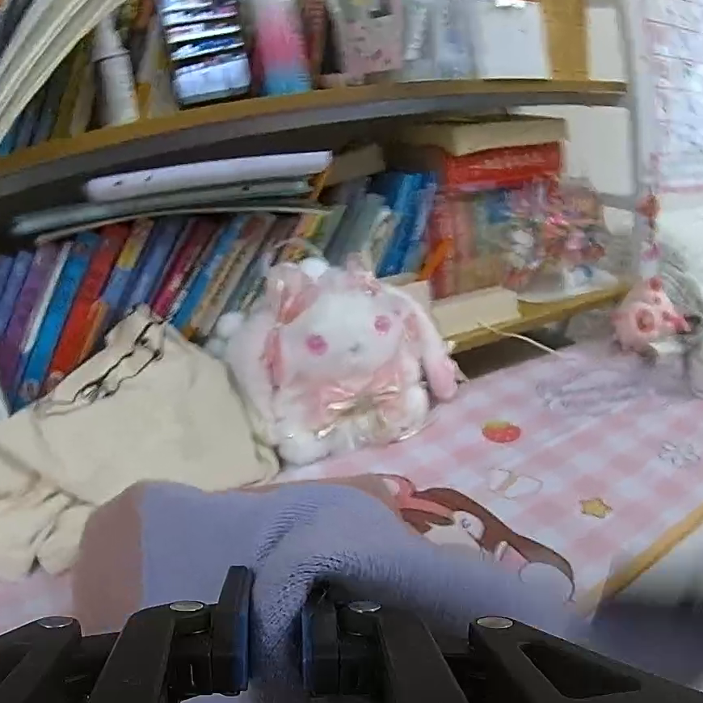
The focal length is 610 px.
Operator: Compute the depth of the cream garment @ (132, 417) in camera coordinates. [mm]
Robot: approximately 539 mm
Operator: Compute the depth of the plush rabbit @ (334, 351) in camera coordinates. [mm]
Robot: approximately 517 mm
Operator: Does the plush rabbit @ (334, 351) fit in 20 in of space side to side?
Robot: yes
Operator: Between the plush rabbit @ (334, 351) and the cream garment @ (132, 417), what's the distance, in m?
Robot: approximately 0.191 m
